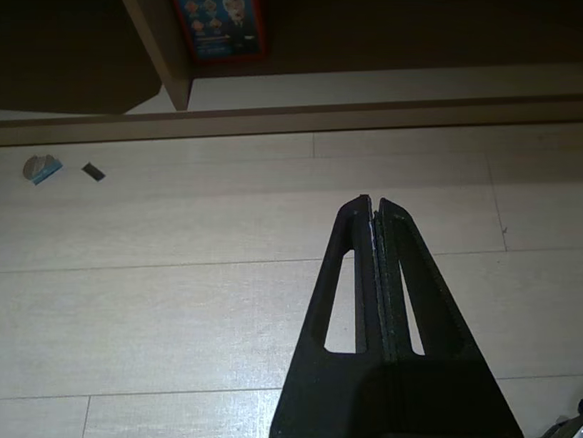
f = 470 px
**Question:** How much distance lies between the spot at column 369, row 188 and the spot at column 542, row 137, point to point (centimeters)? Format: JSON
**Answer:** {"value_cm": 33.5}

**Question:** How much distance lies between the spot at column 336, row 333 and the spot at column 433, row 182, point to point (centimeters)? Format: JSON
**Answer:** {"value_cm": 31.5}

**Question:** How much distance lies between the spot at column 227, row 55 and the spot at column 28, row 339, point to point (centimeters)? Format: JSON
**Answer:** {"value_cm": 56.0}

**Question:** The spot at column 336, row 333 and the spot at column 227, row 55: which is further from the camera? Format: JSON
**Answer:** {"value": "spot at column 227, row 55"}

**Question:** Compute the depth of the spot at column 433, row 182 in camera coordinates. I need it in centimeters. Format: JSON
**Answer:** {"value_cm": 78.5}

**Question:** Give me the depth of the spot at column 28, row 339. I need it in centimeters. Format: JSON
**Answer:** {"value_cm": 73.6}

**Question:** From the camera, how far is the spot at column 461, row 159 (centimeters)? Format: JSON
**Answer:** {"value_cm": 79.9}

